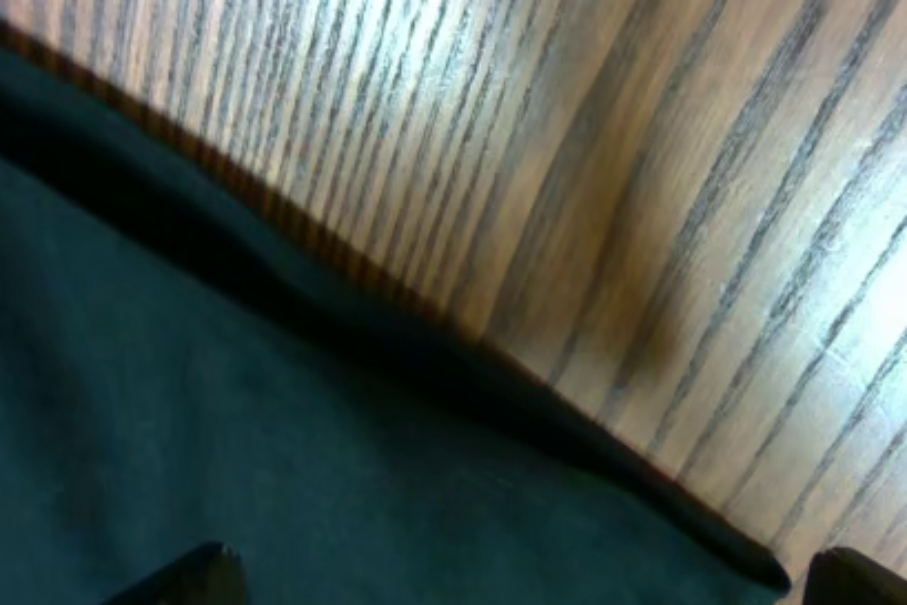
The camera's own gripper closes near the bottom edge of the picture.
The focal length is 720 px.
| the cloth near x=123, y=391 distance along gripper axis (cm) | 4.8 |
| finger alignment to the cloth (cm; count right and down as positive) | -7.8, -0.1 |
